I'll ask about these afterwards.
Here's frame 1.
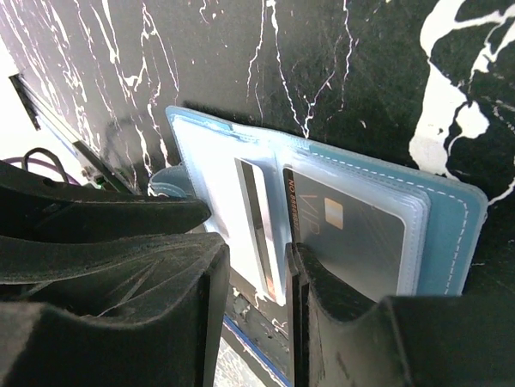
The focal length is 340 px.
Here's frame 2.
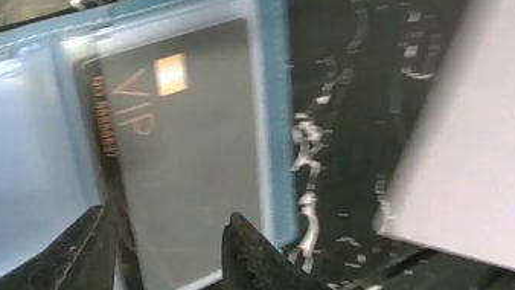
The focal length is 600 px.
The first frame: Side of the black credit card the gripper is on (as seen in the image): left
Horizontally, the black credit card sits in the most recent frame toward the left.
